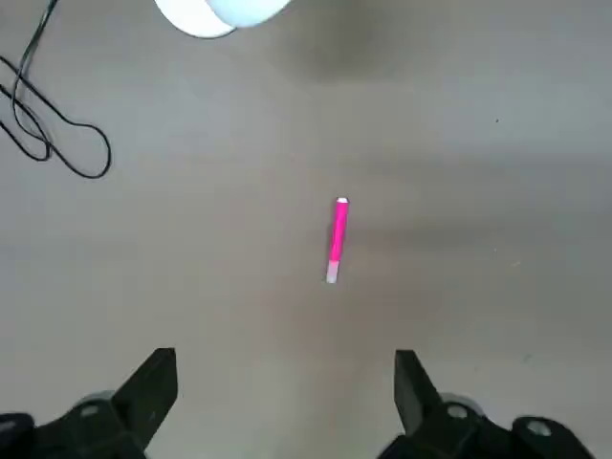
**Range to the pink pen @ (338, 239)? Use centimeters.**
It's 56.5 centimeters away.

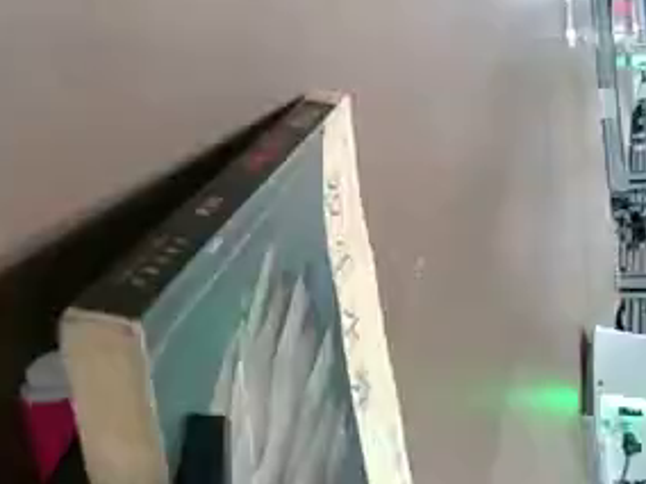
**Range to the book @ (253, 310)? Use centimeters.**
It's 18.8 centimeters away.

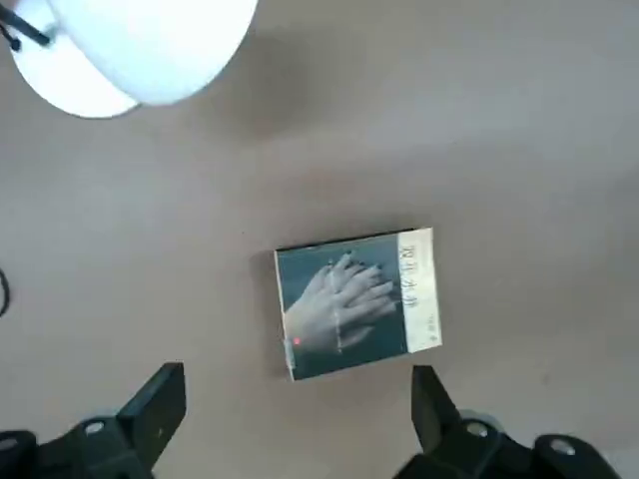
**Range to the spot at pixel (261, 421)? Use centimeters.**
It's 51.3 centimeters away.

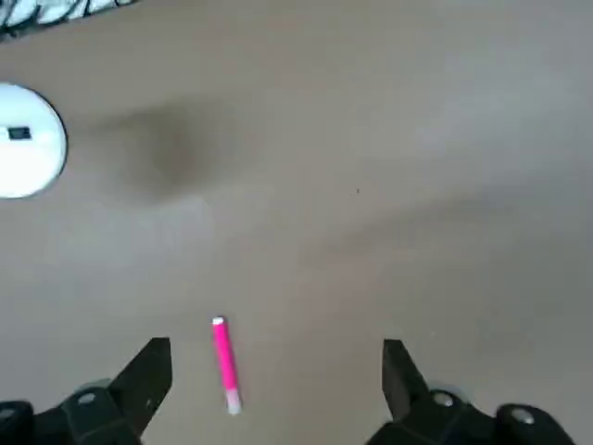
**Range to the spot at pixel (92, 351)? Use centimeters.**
It's 48.4 centimeters away.

